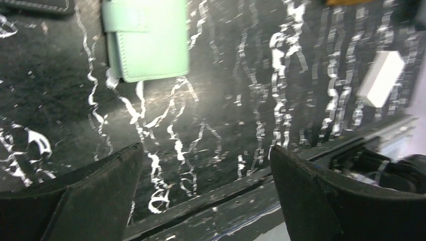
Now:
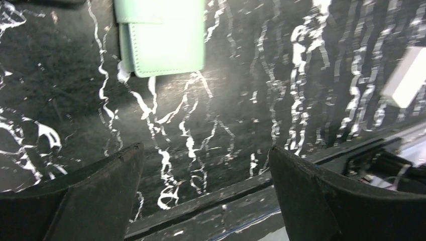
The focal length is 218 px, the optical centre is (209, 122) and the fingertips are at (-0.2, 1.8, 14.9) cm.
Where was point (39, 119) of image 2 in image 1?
[30, 126]
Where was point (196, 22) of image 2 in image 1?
[179, 30]
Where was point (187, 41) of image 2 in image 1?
[172, 48]
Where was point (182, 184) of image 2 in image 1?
[172, 187]
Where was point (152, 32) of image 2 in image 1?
[139, 40]
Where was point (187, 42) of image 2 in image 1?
[172, 49]
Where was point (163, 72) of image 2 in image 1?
[151, 76]
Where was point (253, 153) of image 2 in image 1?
[240, 154]
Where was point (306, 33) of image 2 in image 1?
[284, 40]
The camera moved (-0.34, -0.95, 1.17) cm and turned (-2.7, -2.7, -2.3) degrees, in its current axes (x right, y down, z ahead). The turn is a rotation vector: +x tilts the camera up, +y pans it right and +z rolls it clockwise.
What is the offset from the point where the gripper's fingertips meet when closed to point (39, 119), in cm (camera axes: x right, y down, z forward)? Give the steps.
Same point in image 1: (30, 126)
Lens distortion: small
With the camera's turn undone = (30, 126) rotated by (2.7, 2.7, 2.3) degrees = (47, 109)
Disparity in y = 109 - 119 = -10 px
Pixels from centre = 109 - 122 = -13 px
Depth = (focal length * move down - pixels from centre * move ahead) / disparity = (218 * (-0.95) - (-13) * 1.17) / (-10) = (-207.1 - (-15.21)) / (-10) = -191.89 / (-10) = 19.2 cm
Right of the camera = (x - centre x) * depth / focal length = (39 - 209) * 19.2 / 218 = -15.0 cm
Down from the camera = (y - centre y) * depth / focal length = (119 - 122) * 19.2 / 218 = -0.3 cm
From the fingertips = (right, down, depth) - fingertips = (-15.0, -0.3, 19.2) - (-0.2, 1.8, 14.9) = (-14.8, -2.1, 4.3) cm
Between the fingers? no
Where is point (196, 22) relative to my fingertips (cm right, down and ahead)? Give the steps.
Same point in image 1: (179, 30)
Lens distortion: small
With the camera's turn undone = (179, 30) rotated by (2.7, 2.7, 2.3) degrees = (193, 17)
Disparity in y = 17 - 22 = -5 px, too small to triangulate
Estimated depth ≈ 18.9 cm
Right of the camera = (x - centre x) * depth / focal length = (196 - 209) * 18.9 / 218 = -1.1 cm
Down from the camera = (y - centre y) * depth / focal length = (22 - 122) * 18.9 / 218 = -8.7 cm
From the fingertips = (right, down, depth) - fingertips = (-1.1, -8.7, 18.9) - (-0.2, 1.8, 14.9) = (-0.9, -10.5, 4.0) cm
Between the fingers? no
